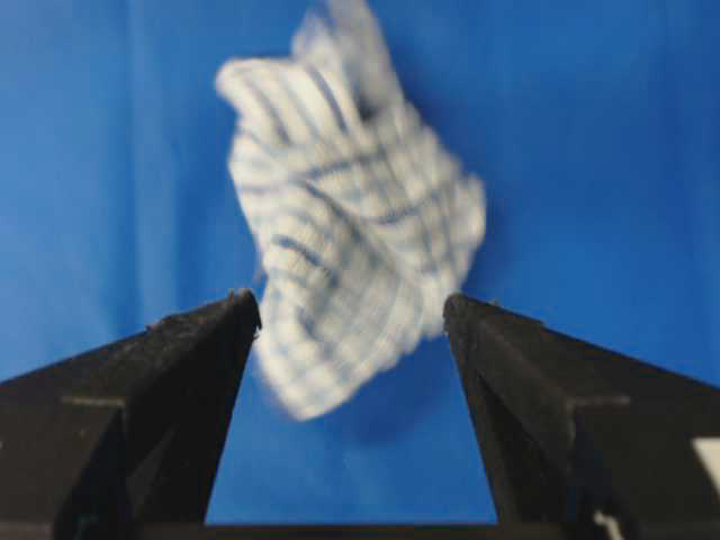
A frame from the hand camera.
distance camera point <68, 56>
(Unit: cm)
35.8
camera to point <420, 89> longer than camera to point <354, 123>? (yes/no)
yes
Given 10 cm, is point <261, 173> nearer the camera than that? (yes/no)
no
